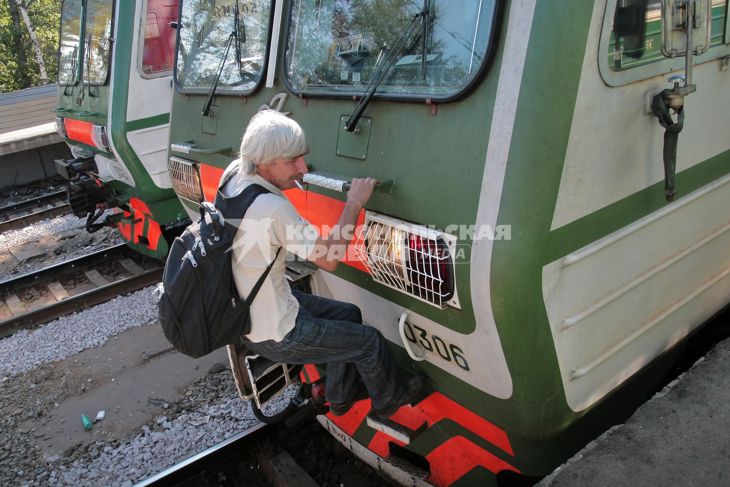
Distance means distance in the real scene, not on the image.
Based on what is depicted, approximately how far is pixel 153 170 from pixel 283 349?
169 inches

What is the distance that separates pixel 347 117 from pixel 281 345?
0.92 meters

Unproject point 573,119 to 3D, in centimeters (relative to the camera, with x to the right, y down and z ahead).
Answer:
(59, -35, 161)

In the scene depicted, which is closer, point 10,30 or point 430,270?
point 430,270

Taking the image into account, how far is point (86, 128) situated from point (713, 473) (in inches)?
256

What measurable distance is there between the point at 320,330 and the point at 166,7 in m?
4.70

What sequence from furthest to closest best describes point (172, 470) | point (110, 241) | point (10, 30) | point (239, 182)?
point (10, 30)
point (110, 241)
point (172, 470)
point (239, 182)

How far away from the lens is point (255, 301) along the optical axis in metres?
2.10

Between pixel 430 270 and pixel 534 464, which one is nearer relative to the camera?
pixel 430 270

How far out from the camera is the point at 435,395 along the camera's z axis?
2.31 meters

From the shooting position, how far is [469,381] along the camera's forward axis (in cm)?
203

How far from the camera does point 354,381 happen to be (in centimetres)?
241

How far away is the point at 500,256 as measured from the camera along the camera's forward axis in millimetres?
1632

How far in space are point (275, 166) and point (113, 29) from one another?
452 cm

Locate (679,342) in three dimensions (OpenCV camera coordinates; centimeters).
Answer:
(138, 43, 248)

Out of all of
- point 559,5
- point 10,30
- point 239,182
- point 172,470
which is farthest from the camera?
point 10,30

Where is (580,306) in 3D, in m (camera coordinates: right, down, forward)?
(0.70, 0.21, 1.85)

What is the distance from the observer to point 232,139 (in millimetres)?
2836

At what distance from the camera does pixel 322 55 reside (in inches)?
94.9

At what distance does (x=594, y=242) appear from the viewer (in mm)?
1812

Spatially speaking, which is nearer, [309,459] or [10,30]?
[309,459]

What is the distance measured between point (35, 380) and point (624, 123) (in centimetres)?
446

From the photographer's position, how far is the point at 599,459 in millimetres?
1934
